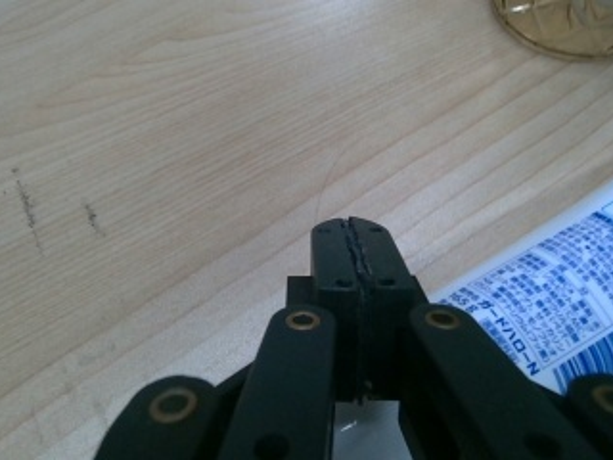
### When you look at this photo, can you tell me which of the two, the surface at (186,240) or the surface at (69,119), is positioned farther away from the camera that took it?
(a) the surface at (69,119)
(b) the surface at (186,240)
a

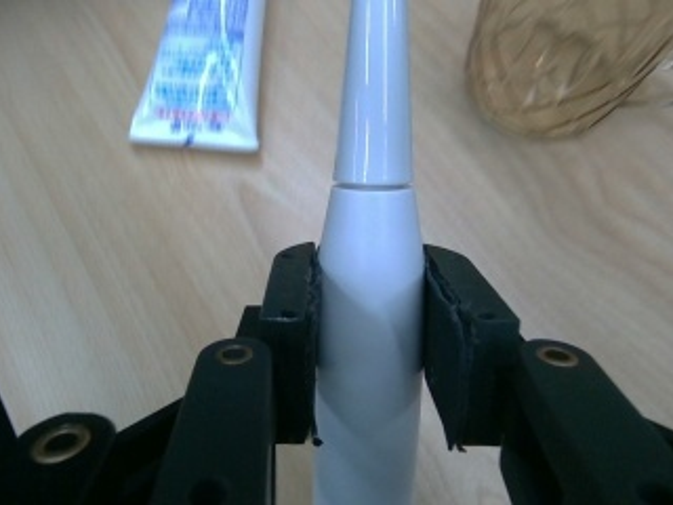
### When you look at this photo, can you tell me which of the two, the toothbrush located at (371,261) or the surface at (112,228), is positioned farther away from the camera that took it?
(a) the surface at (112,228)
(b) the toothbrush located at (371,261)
a

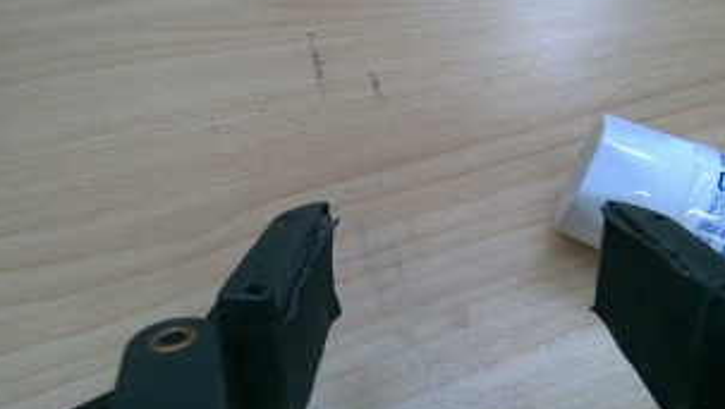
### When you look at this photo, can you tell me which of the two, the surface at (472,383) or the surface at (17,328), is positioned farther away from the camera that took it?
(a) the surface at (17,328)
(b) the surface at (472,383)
a

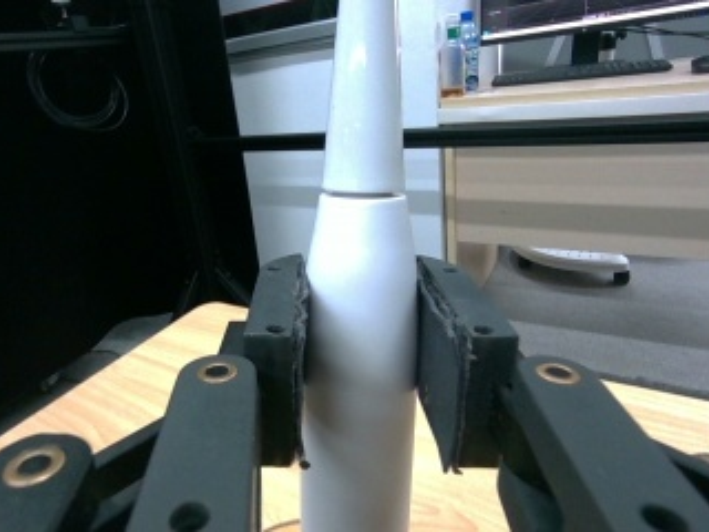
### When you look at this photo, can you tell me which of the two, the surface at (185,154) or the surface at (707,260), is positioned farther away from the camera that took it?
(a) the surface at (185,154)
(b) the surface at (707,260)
a

